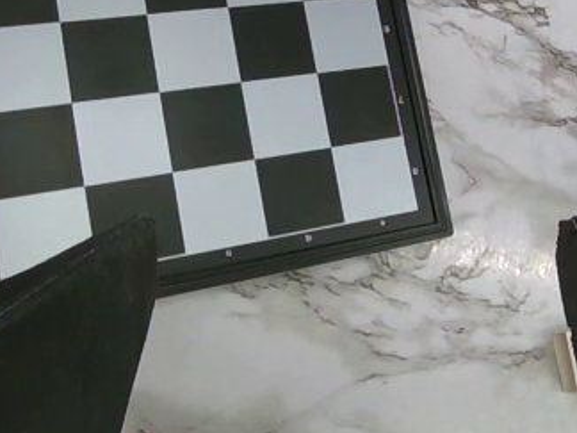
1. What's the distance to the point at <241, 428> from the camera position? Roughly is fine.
0.33 m
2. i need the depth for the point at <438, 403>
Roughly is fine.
0.34 m
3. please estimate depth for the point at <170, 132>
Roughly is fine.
0.31 m
